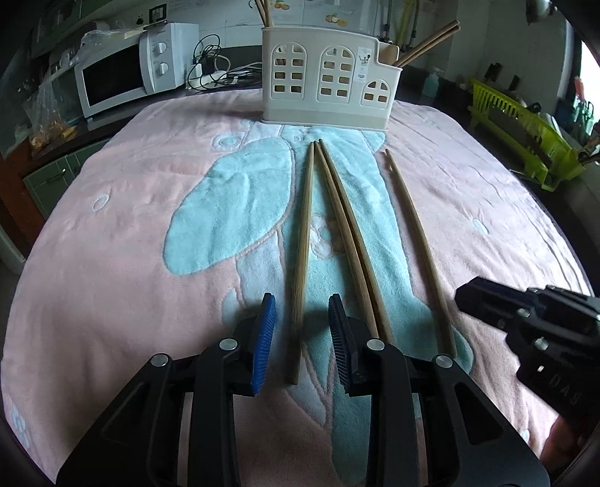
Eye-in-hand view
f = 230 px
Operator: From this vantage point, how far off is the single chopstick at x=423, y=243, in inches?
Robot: Close to 6.4 in.
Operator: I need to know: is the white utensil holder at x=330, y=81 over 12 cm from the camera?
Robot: yes
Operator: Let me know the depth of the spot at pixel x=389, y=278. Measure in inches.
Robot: The spot at pixel x=389, y=278 sits about 5.7 in away.
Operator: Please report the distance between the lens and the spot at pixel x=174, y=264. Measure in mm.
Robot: Maybe 138 mm.
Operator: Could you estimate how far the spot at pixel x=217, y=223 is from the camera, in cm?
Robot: The depth is 16.4 cm.
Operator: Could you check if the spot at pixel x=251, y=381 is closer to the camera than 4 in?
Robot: yes
